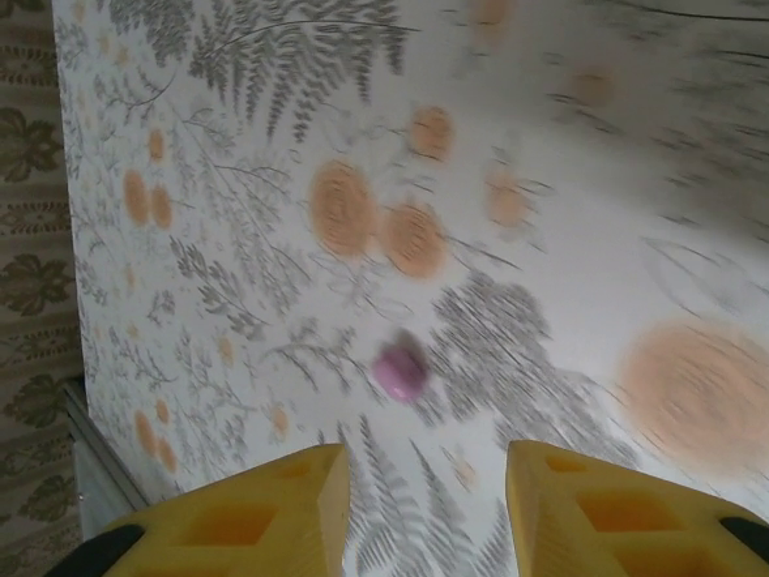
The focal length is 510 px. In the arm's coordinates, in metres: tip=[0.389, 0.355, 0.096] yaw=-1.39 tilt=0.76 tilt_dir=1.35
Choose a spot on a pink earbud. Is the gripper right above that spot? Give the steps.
Pink earbud: at (400, 372)
Spot straight below the gripper: (598, 356)
Gap right in the image ≈ -0.072 m
Gap up in the image ≈ -0.018 m
Image right, in the arm's axes = (cos(yaw), sin(yaw)) = (cos(-1.39), sin(-1.39)) = (0.180, -0.984)
Image up, in the arm's axes = (-sin(yaw), cos(yaw)) = (0.984, 0.180)
Move = gap right * image right + gap up * image up = -0.072 * (0.180, -0.984) + (-0.018) * (0.984, 0.180) = (-0.031, 0.068) m
Goal = tip + move = (0.389, 0.355) + (-0.031, 0.068) = (0.358, 0.423) m
Distance to move = sqrt((-0.031)^2 + 0.068^2) = 0.075 m
Lined up (within 0.02 m)? 0.075 >= 0.02, so no
